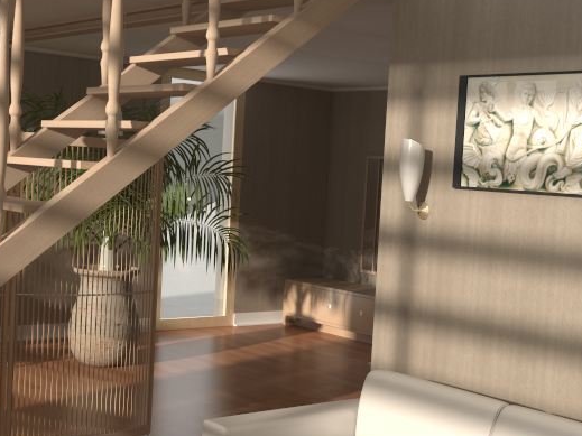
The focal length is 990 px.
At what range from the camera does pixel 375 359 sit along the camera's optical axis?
15.4 ft

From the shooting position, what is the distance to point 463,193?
14.0 ft

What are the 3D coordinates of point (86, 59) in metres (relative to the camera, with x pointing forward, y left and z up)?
(8.67, 1.71, 1.33)

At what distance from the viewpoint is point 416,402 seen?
3.83 m

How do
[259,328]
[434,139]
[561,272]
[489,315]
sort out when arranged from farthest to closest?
[259,328] > [434,139] > [489,315] > [561,272]

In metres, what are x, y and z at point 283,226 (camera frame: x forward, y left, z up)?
(10.02, 0.07, -0.09)

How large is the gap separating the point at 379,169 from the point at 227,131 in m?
1.50

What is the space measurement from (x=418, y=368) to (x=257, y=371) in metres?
3.28

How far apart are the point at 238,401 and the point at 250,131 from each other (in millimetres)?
3724

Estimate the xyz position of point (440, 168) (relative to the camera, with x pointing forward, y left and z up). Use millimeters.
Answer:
(4383, -662, 220)

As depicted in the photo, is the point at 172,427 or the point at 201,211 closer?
the point at 172,427

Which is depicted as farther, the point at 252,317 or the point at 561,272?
the point at 252,317

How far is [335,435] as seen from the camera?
157 inches

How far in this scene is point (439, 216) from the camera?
4.38 m

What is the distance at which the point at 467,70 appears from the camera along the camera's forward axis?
4260 mm

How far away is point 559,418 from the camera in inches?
132

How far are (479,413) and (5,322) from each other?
2475 millimetres

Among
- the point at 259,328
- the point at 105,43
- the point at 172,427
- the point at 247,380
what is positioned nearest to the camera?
the point at 105,43

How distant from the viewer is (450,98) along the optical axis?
171 inches

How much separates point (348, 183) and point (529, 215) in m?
6.12

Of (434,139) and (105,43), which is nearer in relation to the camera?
(434,139)

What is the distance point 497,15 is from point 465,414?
1.67 m

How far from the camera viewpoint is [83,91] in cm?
868
